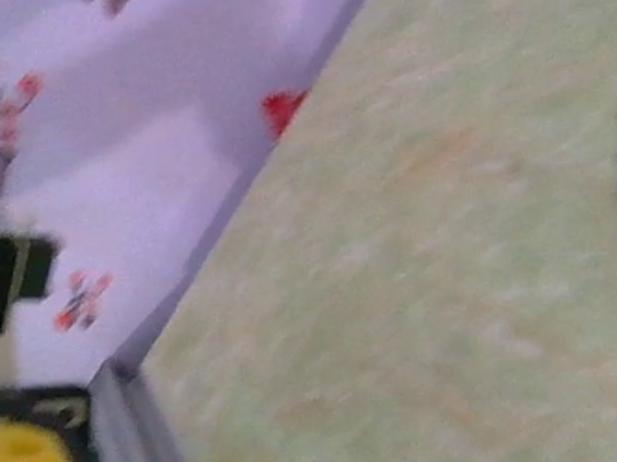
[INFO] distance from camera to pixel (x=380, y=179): 0.500 meters
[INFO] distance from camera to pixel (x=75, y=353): 0.740 meters
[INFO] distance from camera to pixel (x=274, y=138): 0.772 meters
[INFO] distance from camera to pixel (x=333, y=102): 0.623 meters
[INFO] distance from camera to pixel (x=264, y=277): 0.564 meters
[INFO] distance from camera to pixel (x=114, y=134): 0.707 meters
